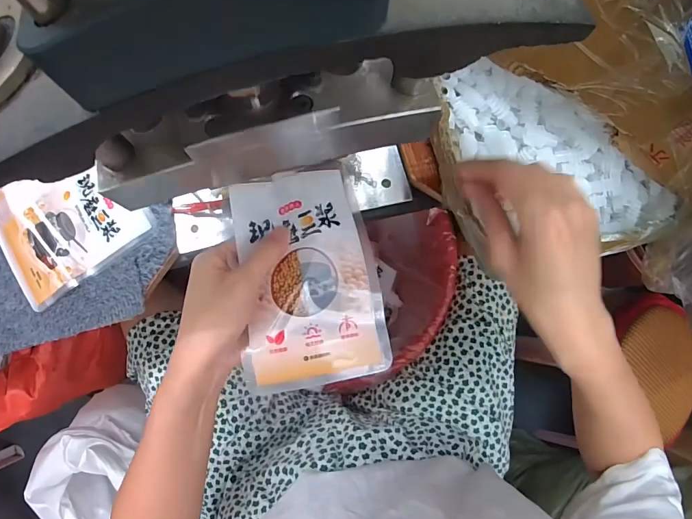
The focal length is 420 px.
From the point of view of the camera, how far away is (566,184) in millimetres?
232

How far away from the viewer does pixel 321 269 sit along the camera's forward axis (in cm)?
30.0

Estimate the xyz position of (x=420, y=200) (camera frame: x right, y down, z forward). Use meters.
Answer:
(0.068, -0.053, 0.375)

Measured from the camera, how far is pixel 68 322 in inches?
13.19

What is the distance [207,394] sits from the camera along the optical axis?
273mm

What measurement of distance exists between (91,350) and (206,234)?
480 millimetres

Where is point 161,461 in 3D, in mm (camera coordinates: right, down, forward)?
(-129, 145, 256)

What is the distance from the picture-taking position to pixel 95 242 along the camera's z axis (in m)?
0.344

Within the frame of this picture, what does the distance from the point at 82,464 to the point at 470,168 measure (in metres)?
0.629

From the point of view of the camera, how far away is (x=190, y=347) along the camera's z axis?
0.261 m

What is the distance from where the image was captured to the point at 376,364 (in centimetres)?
29.8

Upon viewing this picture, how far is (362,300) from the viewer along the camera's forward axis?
0.302 m

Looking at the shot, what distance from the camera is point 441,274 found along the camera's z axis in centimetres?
57.7

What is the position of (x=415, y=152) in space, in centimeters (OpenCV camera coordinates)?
(6.5, -9.8, 37.7)

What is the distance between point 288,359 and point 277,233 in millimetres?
92

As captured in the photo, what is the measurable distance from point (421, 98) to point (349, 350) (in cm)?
17.6

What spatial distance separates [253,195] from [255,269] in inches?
2.48
